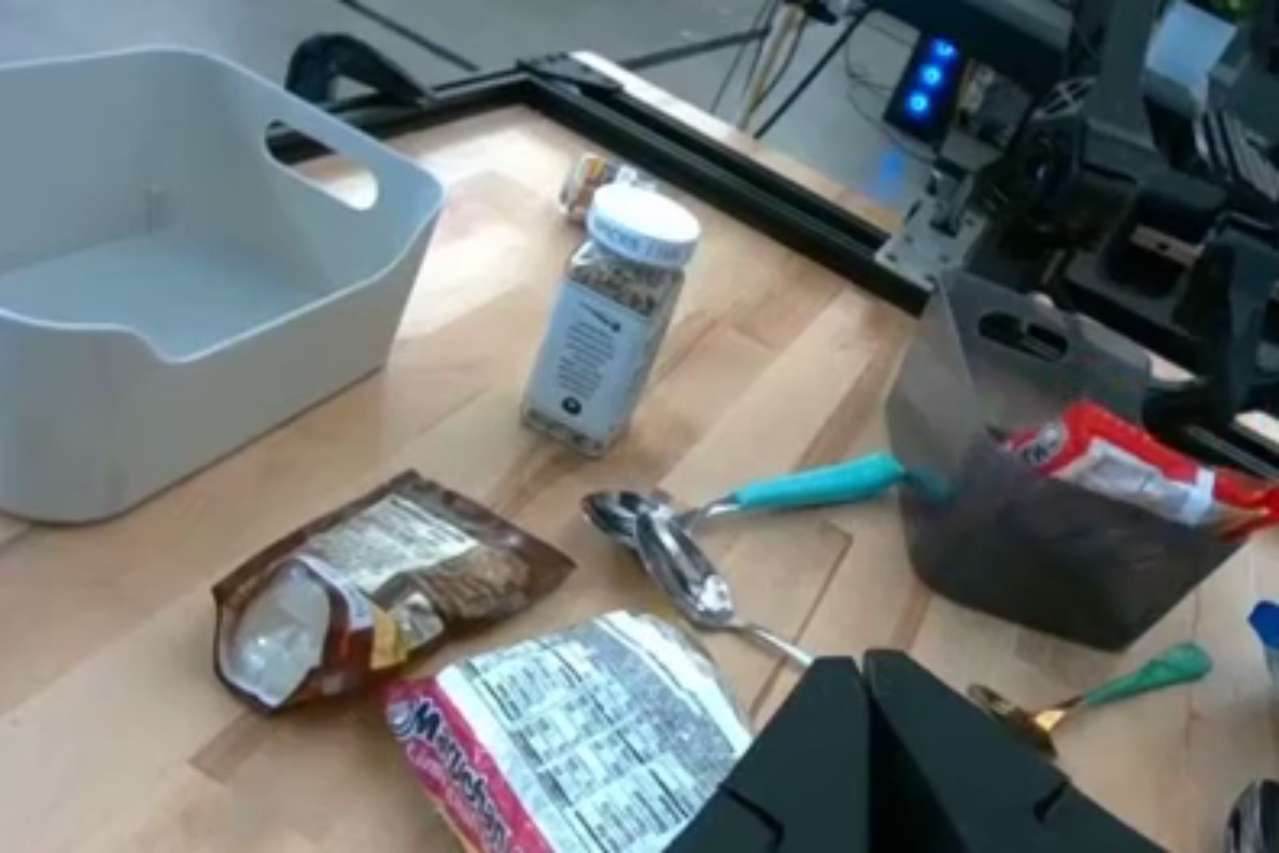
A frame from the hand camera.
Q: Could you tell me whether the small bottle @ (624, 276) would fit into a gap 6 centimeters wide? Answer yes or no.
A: Yes
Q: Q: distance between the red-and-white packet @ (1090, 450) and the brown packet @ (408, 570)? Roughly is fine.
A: Around 26 centimeters
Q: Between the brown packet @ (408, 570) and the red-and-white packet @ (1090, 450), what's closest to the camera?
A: The brown packet
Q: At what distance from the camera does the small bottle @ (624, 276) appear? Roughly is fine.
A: Around 41 centimeters
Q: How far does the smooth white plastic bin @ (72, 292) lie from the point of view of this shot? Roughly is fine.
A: Around 41 centimeters
